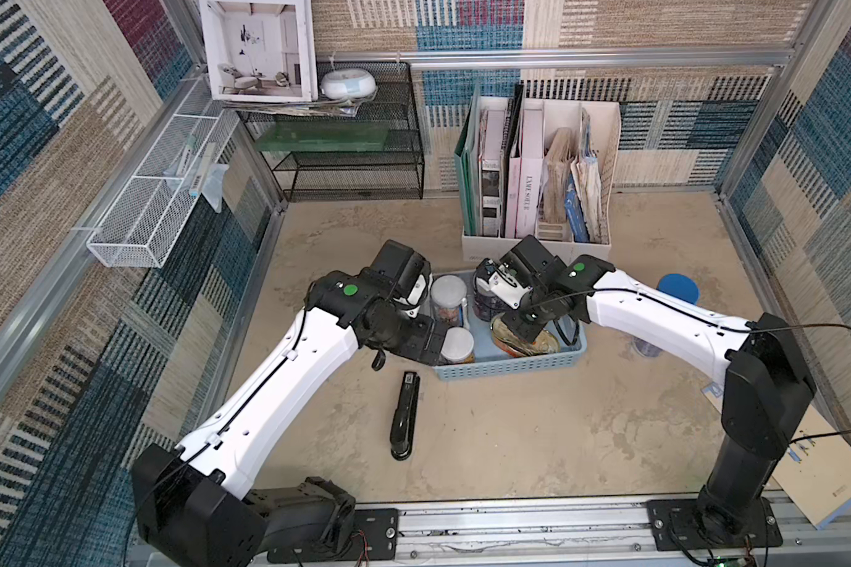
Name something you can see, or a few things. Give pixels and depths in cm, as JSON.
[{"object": "green folder", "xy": [467, 154], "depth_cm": 86.6}, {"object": "pink book", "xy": [524, 220], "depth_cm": 105.4}, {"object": "black stapler", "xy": [403, 427], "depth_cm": 81.9}, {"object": "black wire shelf", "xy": [359, 136], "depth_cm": 104.8}, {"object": "green tray on shelf", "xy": [343, 136], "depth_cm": 104.1}, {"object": "white round device", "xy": [344, 84], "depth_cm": 87.1}]
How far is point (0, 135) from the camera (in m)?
0.552
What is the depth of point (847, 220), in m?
0.856
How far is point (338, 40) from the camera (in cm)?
94.2
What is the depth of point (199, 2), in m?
0.781
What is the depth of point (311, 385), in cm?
47.7
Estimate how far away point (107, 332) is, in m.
0.708
